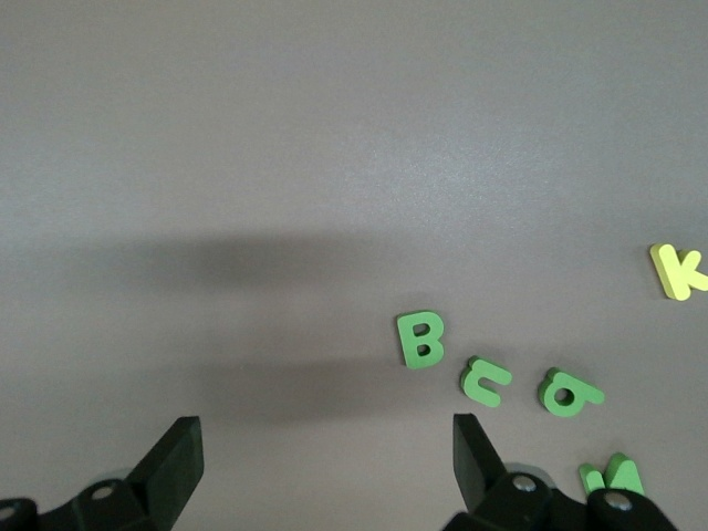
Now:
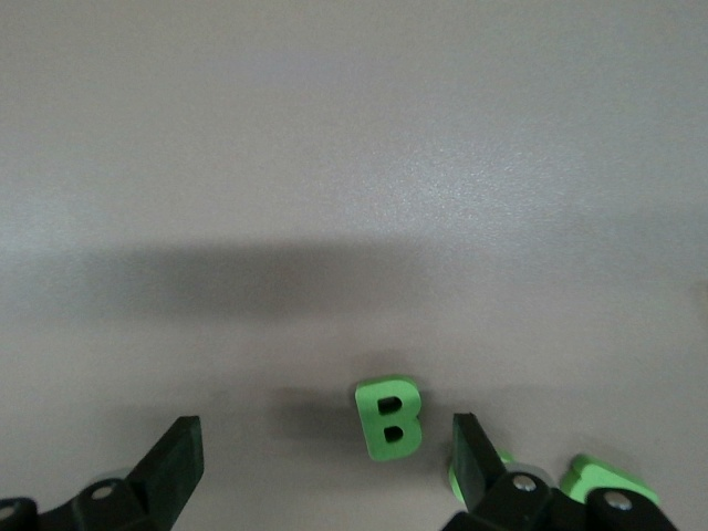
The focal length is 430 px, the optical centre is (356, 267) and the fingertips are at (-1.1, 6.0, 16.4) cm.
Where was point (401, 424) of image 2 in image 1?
[429, 343]
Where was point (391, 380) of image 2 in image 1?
[423, 312]
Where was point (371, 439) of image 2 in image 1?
[407, 353]
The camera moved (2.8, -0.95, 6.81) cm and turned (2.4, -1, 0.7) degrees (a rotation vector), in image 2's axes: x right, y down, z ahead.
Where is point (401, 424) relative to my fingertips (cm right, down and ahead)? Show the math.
Match in image 1: (429, 343)
Lens distortion: small
With the camera's turn undone = (429, 343) rotated by (-2.4, 1, -0.7) degrees = (438, 361)
Disparity in y = 361 − 424 = -63 px
Pixels from centre = 361 − 267 = 94 px
Depth = (focal length × move down − pixels from centre × move ahead) ÷ disparity = (430 × (-0.95) − 94 × 6.81) ÷ (-63) = (-408.5 − 640.14) ÷ (-63) = -1048.64 ÷ (-63) = 16.6 cm
Right of the camera = (x − centre x) × depth ÷ focal length = (401 − 356) × 16.6 ÷ 430 = 1.7 cm
Down from the camera = (y − centre y) × depth ÷ focal length = (424 − 267) × 16.6 ÷ 430 = 6.1 cm
Offset = (right, down, depth) − fingertips = (1.7, 6.1, 16.6) − (-1.1, 6.0, 16.4) = (2.8, 0.1, 0.2) cm
Between the fingers? maybe
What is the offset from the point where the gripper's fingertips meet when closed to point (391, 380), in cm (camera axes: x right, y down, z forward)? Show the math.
Match in image 1: (423, 312)
Lens distortion: small
With the camera's turn undone = (423, 312) rotated by (-2.4, 1, -0.7) degrees = (432, 330)
Disparity in y = 330 − 380 = -50 px
Pixels from centre = 330 − 267 = 63 px
Depth = (focal length × move down − pixels from centre × move ahead) ÷ disparity = (430 × (-0.95) − 63 × 6.81) ÷ (-50) = (-408.5 − 429.03) ÷ (-50) = -837.53 ÷ (-50) = 16.8 cm
Right of the camera = (x − centre x) × depth ÷ focal length = (391 − 356) × 16.8 ÷ 430 = 1.4 cm
Down from the camera = (y − centre y) × depth ÷ focal length = (380 − 267) × 16.8 ÷ 430 = 4.4 cm
Offset = (right, down, depth) − fingertips = (1.4, 4.4, 16.8) − (-1.1, 6.0, 16.4) = (2.5, -1.6, 0.4) cm
Between the fingers? maybe
